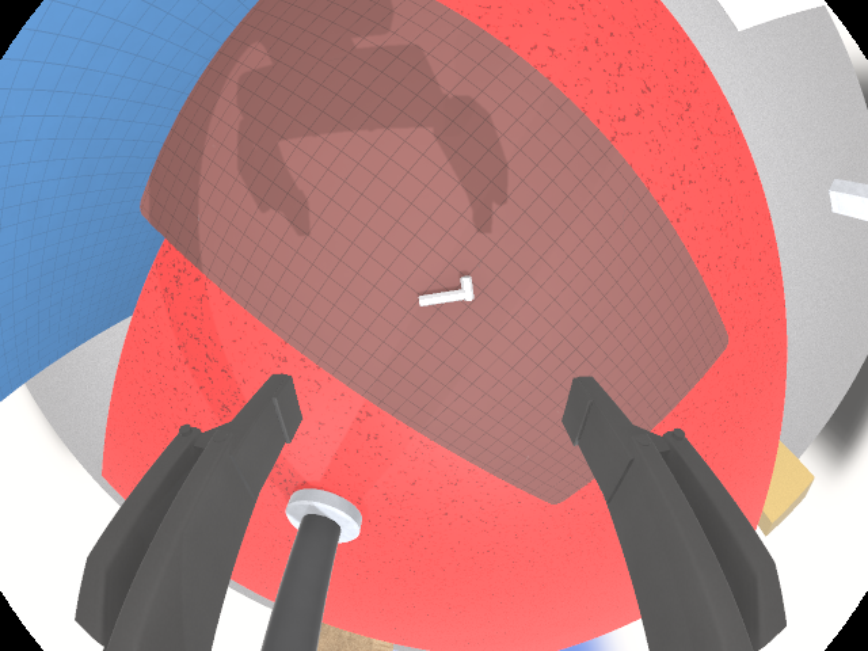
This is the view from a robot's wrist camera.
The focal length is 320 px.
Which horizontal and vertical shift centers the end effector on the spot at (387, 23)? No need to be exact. left 31 mm; up 205 mm
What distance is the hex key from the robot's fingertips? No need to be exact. 108 mm
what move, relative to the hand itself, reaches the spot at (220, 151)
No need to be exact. left 160 mm; up 124 mm; forward 116 mm
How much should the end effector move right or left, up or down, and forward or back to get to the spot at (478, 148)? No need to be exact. right 29 mm; up 106 mm; forward 115 mm
